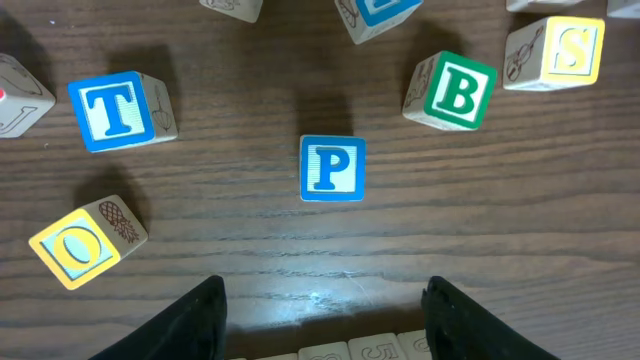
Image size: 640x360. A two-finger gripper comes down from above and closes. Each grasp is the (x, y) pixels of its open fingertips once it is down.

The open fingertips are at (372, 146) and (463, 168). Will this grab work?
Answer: No

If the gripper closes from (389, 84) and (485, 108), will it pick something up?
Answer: Yes

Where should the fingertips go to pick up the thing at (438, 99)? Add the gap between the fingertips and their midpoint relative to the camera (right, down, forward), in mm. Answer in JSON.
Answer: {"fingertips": [[370, 78], [502, 113]], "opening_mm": 77, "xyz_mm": [62, -45, 173]}

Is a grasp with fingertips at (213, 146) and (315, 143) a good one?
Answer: No

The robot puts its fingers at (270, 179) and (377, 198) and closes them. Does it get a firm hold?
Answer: Yes

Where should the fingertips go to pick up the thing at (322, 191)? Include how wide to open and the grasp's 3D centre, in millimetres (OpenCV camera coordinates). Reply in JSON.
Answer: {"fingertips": [[278, 163], [376, 163]], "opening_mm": 52, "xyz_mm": [3, -9, 173]}

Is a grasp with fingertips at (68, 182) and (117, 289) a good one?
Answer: Yes

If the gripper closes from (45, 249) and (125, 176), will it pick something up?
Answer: Yes

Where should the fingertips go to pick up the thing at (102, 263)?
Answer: [[47, 216], [157, 256]]

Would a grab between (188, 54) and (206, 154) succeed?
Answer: No

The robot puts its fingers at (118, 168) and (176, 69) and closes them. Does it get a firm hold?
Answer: Yes

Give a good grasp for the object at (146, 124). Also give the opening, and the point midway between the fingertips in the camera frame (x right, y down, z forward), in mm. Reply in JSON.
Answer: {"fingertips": [[122, 63], [146, 163]], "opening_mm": 50, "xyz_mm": [-93, -32, 160]}

